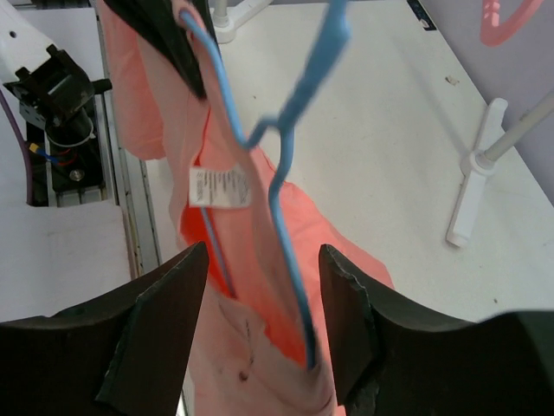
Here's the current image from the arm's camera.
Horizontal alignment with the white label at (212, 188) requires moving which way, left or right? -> left
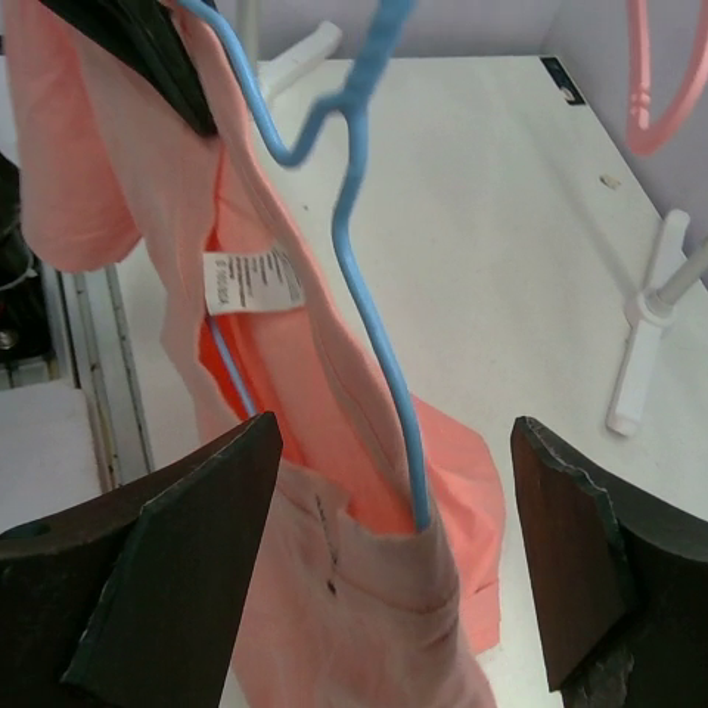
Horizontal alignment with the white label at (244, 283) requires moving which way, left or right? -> left
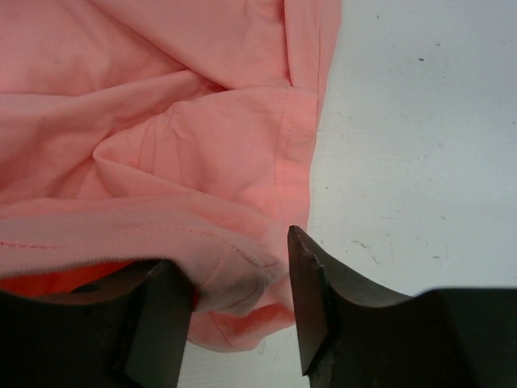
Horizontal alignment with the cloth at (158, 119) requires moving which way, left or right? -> left
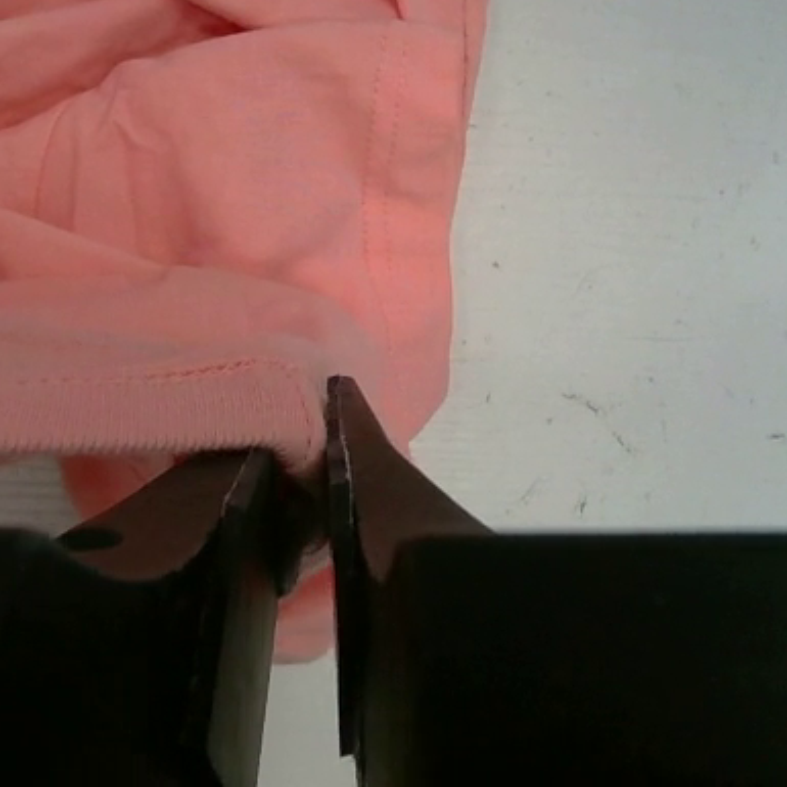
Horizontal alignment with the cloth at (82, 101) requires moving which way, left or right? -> left
